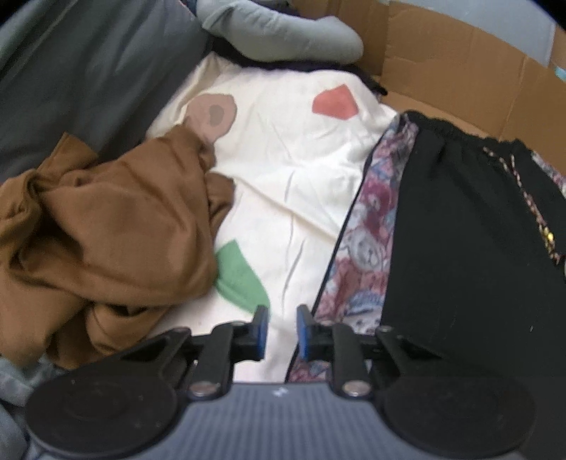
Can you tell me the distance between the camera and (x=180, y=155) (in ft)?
0.802

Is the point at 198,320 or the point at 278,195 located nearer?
the point at 198,320

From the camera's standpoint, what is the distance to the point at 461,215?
0.217 meters

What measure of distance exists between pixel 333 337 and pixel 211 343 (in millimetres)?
41

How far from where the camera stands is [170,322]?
0.180 m

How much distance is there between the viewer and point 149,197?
0.635 feet

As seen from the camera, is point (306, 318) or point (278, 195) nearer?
point (306, 318)

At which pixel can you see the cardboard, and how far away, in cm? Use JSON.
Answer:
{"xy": [460, 60], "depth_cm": 31.3}

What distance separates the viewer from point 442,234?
0.684 ft

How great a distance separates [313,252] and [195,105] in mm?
242

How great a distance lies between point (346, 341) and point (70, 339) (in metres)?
0.182

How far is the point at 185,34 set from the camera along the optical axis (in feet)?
0.807

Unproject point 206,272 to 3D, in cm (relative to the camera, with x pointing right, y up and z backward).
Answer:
(-5.4, -2.2, -18.3)

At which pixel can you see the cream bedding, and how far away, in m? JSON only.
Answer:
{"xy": [294, 166], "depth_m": 0.263}

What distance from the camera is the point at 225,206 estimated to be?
0.232 m

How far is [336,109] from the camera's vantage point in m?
0.285

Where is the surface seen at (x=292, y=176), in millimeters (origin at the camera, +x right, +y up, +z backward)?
(12, 65, -255)

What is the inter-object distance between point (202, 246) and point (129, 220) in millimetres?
59

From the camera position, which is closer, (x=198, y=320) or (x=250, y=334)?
(x=250, y=334)
